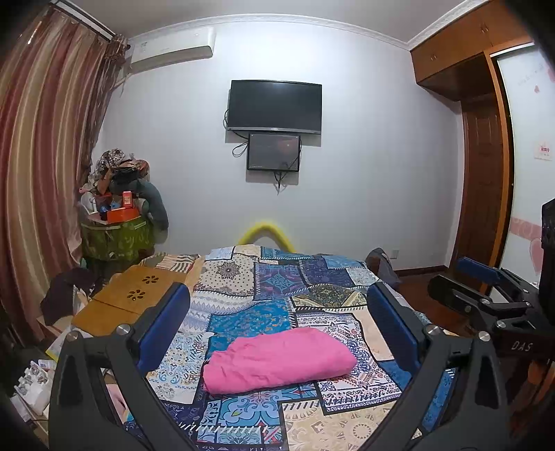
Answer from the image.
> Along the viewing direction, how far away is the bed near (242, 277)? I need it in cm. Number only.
84.1
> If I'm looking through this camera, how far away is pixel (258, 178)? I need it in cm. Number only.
167.8
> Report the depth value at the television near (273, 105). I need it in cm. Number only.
148.0
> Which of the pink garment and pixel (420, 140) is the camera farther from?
pixel (420, 140)
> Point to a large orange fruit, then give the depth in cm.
not in frame
